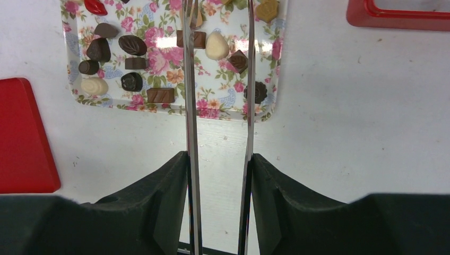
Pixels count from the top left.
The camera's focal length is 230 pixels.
### In a sideways sweep starting at the far left edge of the camera view, does the gripper line up with the shallow red plastic lid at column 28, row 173 after or before its current spot?
before

### Should a person facing the camera turn right to look at the shallow red plastic lid?
yes

